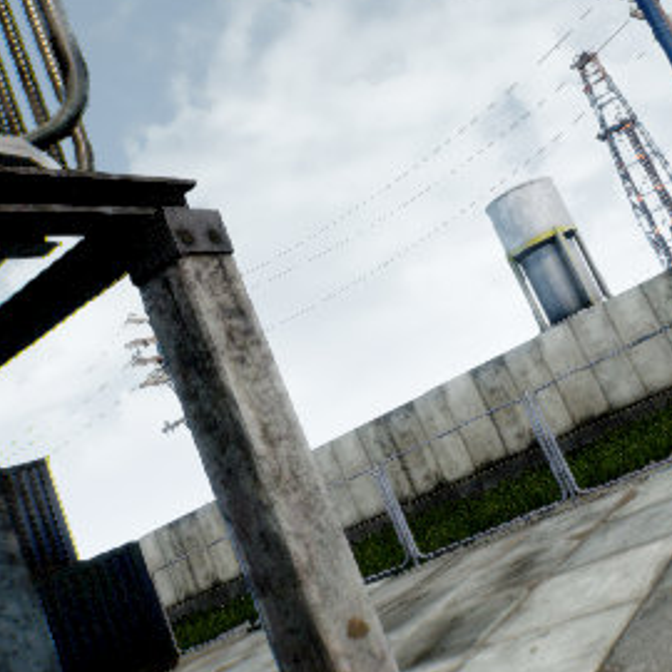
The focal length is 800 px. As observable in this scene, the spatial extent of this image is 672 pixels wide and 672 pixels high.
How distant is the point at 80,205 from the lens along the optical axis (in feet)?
11.5

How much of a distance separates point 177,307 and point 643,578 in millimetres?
6235

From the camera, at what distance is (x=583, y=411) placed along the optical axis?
2262 cm

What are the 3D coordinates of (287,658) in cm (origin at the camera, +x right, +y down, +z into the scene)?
(-15, 126, 344)

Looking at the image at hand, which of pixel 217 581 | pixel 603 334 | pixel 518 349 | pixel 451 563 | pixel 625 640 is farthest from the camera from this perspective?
pixel 217 581

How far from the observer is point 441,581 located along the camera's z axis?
13626mm

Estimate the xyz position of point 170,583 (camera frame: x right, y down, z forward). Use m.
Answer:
(-6.03, 9.40, 33.99)

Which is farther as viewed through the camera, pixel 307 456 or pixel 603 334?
pixel 603 334

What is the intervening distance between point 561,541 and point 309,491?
30.5 feet

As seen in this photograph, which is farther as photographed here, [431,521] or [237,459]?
[431,521]

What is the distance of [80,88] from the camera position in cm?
349

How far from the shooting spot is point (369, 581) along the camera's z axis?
18207mm

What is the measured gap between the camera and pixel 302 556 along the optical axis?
3.38 meters

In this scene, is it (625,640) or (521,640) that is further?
(521,640)

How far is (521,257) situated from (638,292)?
2130 centimetres

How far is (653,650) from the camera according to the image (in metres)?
5.99

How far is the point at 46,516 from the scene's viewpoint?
22427mm

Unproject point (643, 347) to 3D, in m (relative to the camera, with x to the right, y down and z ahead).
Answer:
(8.63, 0.31, 21.31)

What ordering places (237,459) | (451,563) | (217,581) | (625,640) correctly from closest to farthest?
(237,459)
(625,640)
(451,563)
(217,581)

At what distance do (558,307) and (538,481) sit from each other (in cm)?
2379

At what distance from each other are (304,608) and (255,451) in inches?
25.2

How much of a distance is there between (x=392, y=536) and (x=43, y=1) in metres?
20.9

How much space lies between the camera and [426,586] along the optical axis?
13882 millimetres
